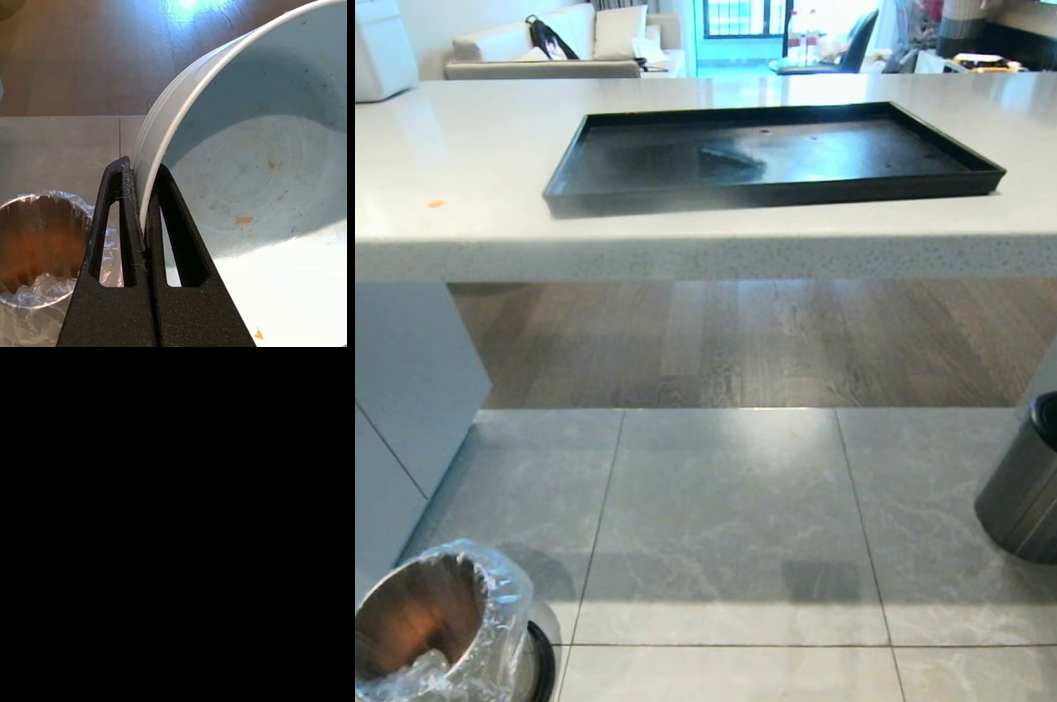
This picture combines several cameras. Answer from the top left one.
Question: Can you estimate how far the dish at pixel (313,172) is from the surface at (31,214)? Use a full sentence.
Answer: The vector from the surface at (31,214) to the dish at pixel (313,172) has a length of 46.4 centimeters.

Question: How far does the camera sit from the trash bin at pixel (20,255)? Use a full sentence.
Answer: Relative to the camera, the trash bin at pixel (20,255) sits at a depth of 57.9 centimeters.

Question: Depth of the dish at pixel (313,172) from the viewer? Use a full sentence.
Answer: From the lens, the dish at pixel (313,172) is about 21.4 centimeters away.

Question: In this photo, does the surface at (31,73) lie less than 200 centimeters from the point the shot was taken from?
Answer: Yes.

